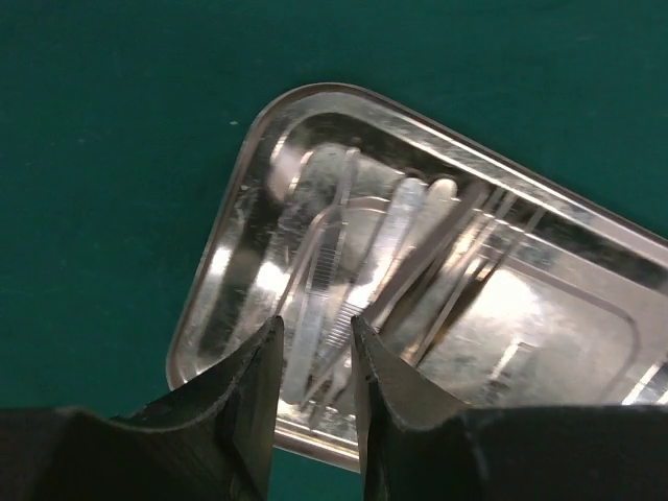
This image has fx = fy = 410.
Between the spot at (175, 105) and the tray seen at (564, 313), which is at greater depth? Use a full sentence. Of the spot at (175, 105) and the tray seen at (564, 313), the more distant from the viewpoint is the tray seen at (564, 313).
Between the spot at (201, 97) and the spot at (75, 342), which is at greater depth? Use a full sentence. Of the spot at (201, 97) and the spot at (75, 342), the more distant from the viewpoint is the spot at (75, 342).
Between the spot at (320, 315) and the spot at (273, 72), which is at greater depth? Use a full sentence. Of the spot at (320, 315) and the spot at (273, 72), the more distant from the viewpoint is the spot at (320, 315).
Between the spot at (429, 336) and the spot at (290, 112), which is at greater depth? Use a full sentence. Of the spot at (429, 336) and the spot at (290, 112), the more distant from the viewpoint is the spot at (429, 336).
Range to the tweezers seen at (305, 251)? Use a full sentence. The camera sees the tweezers seen at (305, 251) at a depth of 17.6 cm.
